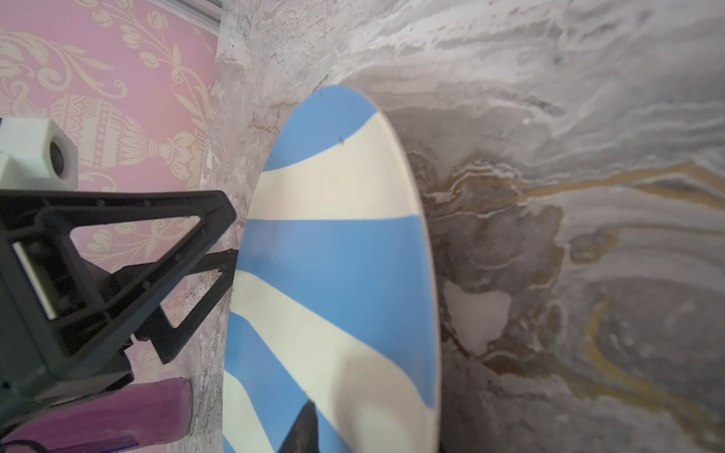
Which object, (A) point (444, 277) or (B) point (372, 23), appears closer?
(A) point (444, 277)

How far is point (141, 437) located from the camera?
0.27 m

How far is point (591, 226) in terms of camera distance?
0.07 metres

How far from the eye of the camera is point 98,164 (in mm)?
390

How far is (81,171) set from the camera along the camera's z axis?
0.38m

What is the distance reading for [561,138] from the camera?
0.264 feet

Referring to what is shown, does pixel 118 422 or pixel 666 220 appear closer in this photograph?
pixel 666 220

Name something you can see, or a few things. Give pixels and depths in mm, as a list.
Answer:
- purple bottle (99,428): 253 mm

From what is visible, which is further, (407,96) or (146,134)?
(146,134)

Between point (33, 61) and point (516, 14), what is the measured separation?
509mm

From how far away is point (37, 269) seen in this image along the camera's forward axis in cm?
10.5

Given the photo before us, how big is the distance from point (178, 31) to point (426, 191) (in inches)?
19.97

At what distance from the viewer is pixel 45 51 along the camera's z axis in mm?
367

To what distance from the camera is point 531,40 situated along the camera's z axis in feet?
0.29

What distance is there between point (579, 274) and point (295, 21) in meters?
0.23

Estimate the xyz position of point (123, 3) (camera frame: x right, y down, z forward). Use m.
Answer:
(-0.309, -0.269, 0.415)

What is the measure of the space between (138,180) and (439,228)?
0.45m

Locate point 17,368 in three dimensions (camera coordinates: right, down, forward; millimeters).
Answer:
(-107, 41, 95)
